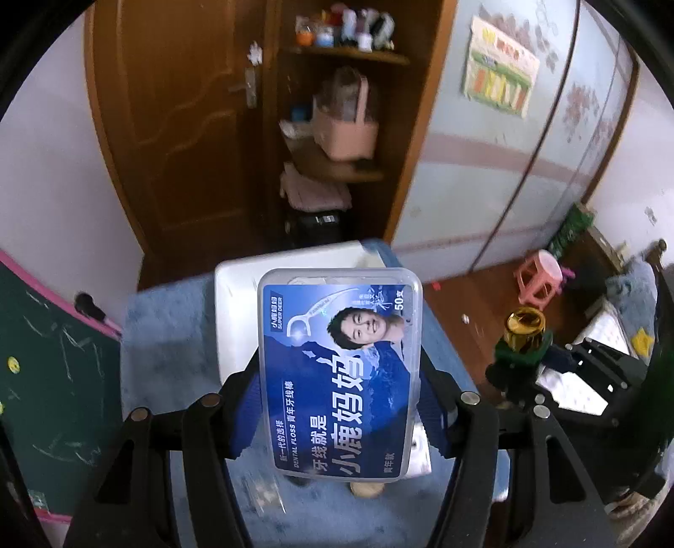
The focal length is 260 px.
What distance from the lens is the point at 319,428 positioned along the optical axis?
0.282 feet

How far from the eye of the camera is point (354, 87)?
0.640m

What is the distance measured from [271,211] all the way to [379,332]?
144.6cm

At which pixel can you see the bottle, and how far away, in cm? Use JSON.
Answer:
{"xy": [522, 341], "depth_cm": 13.9}

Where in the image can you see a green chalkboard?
(46,379)

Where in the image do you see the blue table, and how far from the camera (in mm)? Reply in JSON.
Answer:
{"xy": [168, 350], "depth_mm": 410}

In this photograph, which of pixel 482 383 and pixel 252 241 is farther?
pixel 252 241

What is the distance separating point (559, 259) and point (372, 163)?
2.129 metres

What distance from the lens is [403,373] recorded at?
0.276ft

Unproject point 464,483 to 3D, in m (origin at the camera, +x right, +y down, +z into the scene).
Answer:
(0.030, 0.048, 0.043)

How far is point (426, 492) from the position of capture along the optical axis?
305mm

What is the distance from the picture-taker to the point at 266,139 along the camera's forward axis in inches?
42.18

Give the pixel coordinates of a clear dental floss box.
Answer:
(339,370)

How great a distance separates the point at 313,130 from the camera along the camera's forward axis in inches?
36.47

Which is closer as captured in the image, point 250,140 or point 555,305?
point 250,140

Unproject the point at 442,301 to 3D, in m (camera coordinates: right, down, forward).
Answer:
(0.595, 0.111, 1.385)

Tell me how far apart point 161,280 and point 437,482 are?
153.8cm

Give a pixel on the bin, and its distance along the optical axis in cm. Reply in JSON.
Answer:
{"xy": [236, 303], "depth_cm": 49.2}

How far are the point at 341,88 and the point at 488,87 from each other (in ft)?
1.595

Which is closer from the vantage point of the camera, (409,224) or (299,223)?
(409,224)

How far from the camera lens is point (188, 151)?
3.202 feet

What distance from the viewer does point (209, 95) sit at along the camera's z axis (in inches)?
31.75
